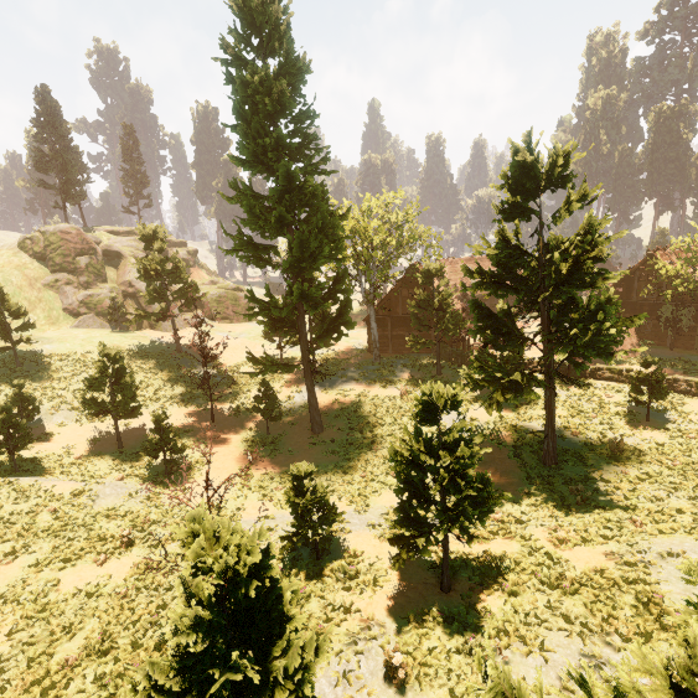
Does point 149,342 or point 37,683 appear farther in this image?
point 149,342

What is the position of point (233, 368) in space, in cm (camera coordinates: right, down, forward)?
(-1048, 181, 3585)

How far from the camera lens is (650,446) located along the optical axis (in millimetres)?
19204

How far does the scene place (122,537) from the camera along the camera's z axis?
592 inches

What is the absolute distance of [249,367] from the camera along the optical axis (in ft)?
120

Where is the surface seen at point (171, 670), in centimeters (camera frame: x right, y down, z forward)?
(-234, 423, 519)

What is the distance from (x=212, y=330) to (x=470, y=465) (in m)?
41.3

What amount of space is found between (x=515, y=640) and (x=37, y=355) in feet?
120

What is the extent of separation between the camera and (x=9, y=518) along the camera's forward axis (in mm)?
15354

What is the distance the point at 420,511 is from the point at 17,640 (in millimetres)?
13589

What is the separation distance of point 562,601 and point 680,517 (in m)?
6.24

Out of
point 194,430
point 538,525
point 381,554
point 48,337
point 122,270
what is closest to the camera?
point 381,554

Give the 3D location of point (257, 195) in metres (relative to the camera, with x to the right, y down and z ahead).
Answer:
(-4.93, -8.23, 21.17)

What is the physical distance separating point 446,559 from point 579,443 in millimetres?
12278

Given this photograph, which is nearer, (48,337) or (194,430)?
(194,430)

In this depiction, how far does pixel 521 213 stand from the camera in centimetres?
1625

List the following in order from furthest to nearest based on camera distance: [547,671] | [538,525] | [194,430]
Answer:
[194,430]
[538,525]
[547,671]

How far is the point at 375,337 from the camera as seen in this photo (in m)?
35.0

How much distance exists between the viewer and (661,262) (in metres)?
30.5

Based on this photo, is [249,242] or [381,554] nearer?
[381,554]

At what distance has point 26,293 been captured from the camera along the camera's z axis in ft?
128

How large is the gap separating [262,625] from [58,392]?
29.2 m

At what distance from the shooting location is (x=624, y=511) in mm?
14522
